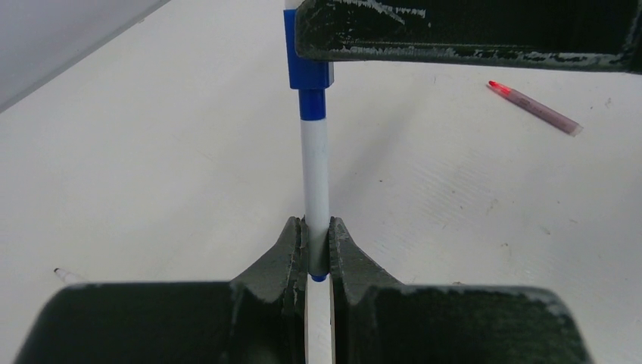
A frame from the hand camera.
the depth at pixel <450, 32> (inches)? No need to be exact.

About 3 in

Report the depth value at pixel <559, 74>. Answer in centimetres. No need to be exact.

About 38 cm

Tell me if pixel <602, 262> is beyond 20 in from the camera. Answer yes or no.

No

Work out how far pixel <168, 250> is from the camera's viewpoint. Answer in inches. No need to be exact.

About 10 in

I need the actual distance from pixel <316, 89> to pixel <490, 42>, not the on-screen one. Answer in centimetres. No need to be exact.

About 5 cm

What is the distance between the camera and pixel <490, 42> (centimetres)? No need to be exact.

About 8 cm

